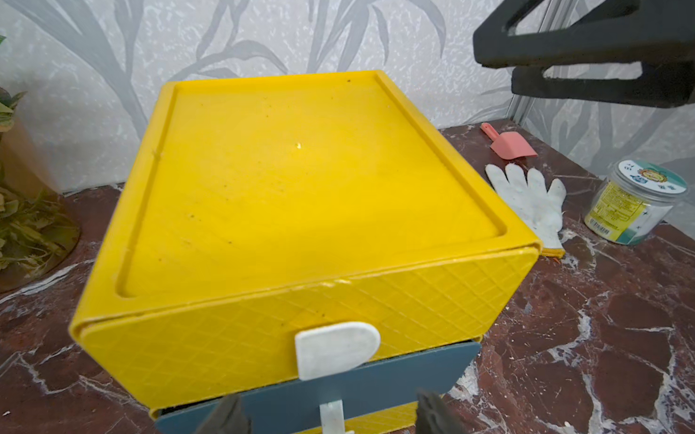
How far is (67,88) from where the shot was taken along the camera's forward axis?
44.5 cm

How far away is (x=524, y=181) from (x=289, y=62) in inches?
17.96

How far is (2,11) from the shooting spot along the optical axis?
0.38 metres

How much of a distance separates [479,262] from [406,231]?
3.3 cm

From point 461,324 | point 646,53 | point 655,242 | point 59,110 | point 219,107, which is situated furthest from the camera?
point 655,242

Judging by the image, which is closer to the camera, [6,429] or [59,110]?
[6,429]

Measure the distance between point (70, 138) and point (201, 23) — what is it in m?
0.27

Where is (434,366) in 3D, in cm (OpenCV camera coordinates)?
(5.2, 8.5, 19.2)

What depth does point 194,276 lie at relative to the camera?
0.12m

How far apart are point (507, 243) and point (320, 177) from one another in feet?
0.31

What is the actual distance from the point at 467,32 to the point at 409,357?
666mm

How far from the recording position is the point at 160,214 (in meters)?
0.14

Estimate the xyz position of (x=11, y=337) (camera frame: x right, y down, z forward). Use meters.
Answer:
(-0.363, 0.122, 0.314)

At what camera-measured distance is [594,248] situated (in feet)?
1.57

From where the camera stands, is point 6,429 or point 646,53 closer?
point 646,53

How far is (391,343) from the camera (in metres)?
0.16

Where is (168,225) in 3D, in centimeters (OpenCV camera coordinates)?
(-8.1, 0.4, 13.9)

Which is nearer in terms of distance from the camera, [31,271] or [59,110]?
[31,271]

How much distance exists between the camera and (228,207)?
0.496 feet

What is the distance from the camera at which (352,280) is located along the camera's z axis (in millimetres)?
123

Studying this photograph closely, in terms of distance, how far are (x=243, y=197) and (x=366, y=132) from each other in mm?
95

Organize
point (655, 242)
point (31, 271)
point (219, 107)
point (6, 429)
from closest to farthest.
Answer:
point (219, 107), point (6, 429), point (31, 271), point (655, 242)

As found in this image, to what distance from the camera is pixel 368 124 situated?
0.22 m
